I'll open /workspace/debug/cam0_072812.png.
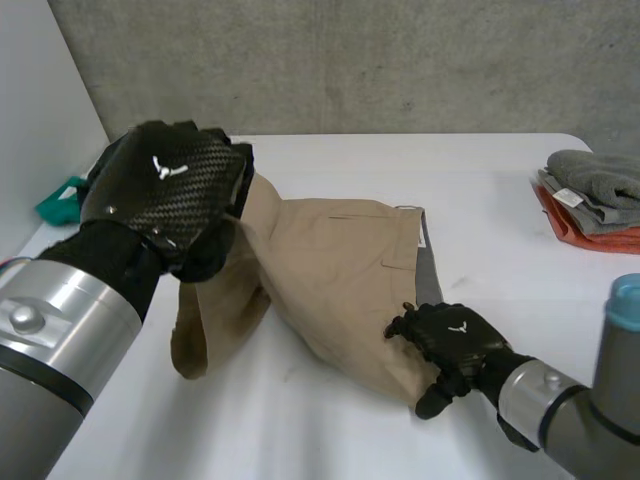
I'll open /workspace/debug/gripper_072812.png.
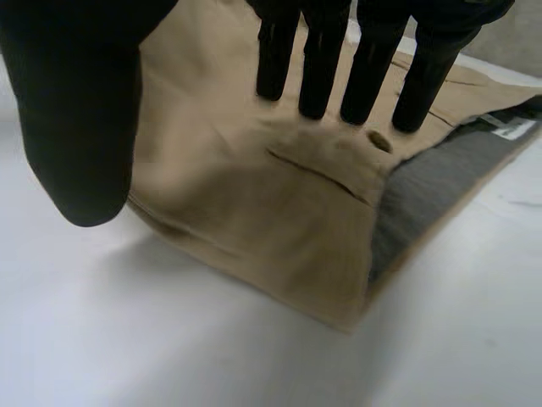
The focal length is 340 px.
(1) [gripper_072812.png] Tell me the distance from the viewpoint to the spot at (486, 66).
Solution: About 0.59 metres.
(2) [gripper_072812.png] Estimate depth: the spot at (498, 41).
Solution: About 0.60 metres.
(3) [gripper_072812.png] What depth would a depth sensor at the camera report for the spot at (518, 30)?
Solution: About 0.58 metres.
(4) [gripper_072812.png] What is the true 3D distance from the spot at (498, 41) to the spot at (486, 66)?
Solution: About 0.06 metres.
